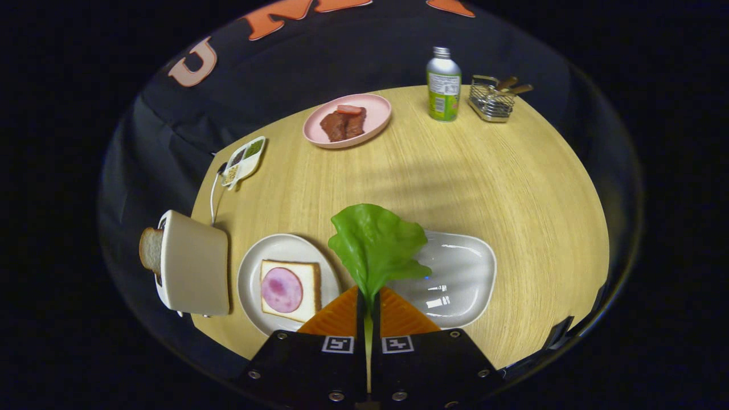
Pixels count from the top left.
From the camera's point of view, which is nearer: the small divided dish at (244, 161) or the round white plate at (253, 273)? the round white plate
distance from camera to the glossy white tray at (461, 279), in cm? about 20.3 centimeters
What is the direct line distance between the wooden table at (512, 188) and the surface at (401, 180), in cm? about 18.7 centimeters
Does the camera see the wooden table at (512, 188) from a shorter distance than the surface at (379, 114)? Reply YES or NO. YES
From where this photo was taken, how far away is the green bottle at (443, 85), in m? about 0.221 meters
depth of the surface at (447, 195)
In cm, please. about 26.1 centimeters
